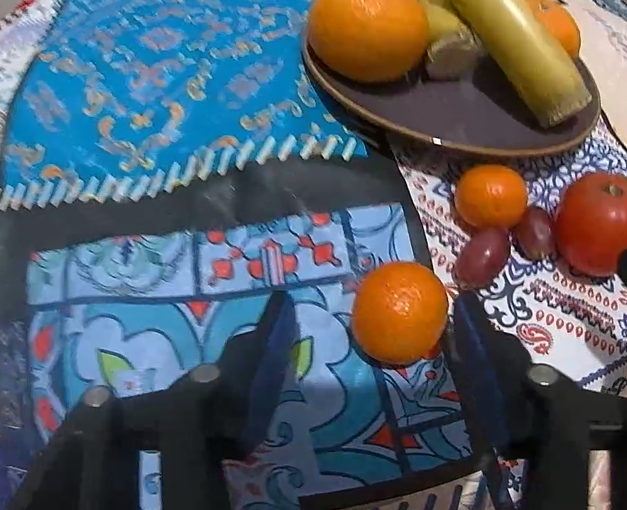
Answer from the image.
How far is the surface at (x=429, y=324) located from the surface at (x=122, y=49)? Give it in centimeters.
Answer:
24.5
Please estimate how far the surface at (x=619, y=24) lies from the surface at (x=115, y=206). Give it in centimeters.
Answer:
47.8
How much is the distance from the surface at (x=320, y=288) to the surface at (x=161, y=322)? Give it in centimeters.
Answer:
6.8
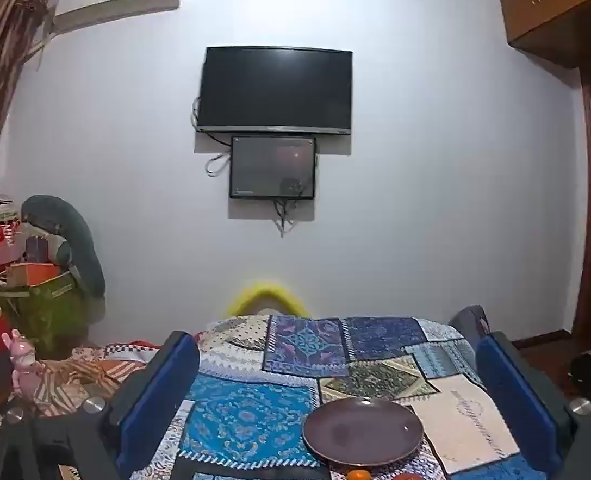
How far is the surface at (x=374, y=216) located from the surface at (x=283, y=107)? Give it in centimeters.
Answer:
68.9
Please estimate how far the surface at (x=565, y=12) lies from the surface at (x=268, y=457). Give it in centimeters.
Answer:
214.8
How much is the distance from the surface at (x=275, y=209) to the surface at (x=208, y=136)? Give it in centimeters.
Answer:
48.7
